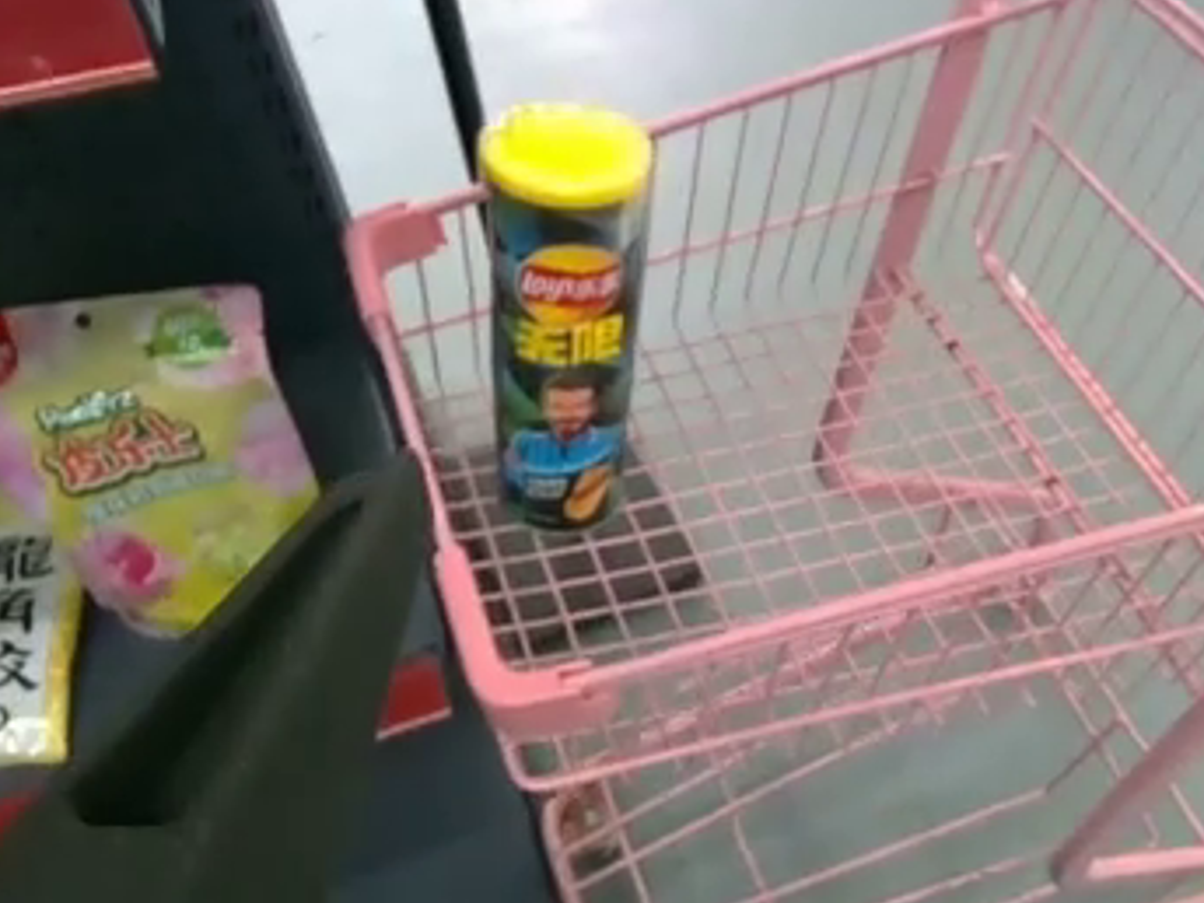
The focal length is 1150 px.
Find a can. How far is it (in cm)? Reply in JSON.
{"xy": [565, 316], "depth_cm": 49.0}
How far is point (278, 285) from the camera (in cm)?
78.6
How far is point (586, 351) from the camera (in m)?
0.507
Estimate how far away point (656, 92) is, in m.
1.998
